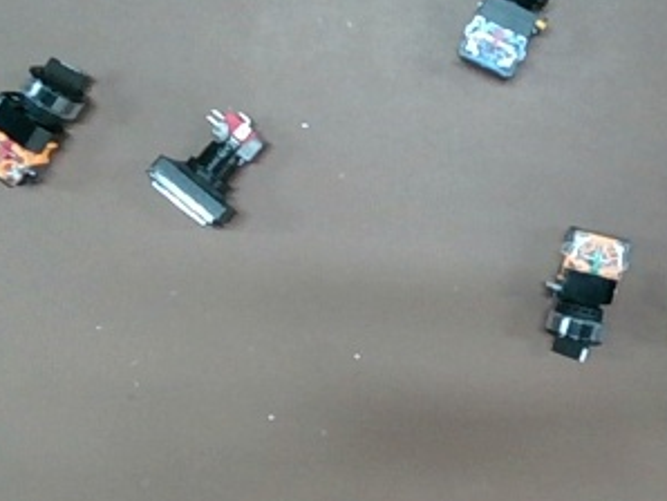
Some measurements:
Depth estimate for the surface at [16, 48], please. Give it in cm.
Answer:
55.2 centimetres or so.
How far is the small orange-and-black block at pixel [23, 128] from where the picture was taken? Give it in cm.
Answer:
About 52.7 centimetres.
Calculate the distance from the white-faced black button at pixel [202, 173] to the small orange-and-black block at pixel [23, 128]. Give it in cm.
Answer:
Looks like 10.6 centimetres.
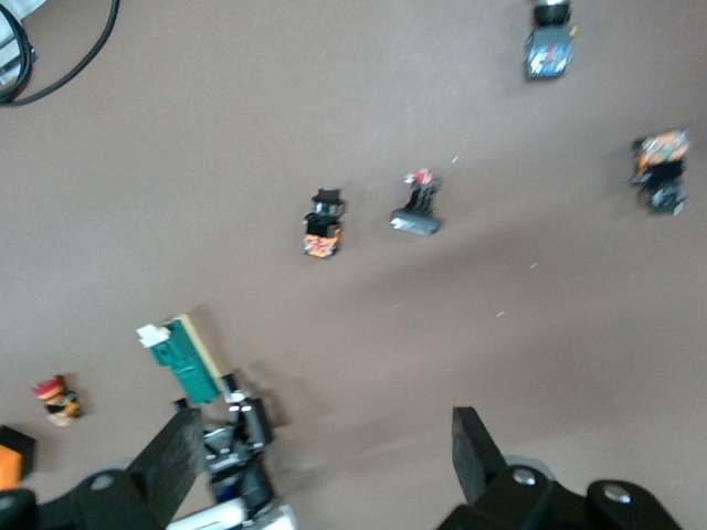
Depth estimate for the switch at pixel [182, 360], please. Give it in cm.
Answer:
56.1 centimetres or so.
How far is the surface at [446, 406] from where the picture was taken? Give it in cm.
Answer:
About 54.2 centimetres.
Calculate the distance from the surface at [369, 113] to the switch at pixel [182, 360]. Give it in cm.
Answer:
Looks like 39.1 centimetres.
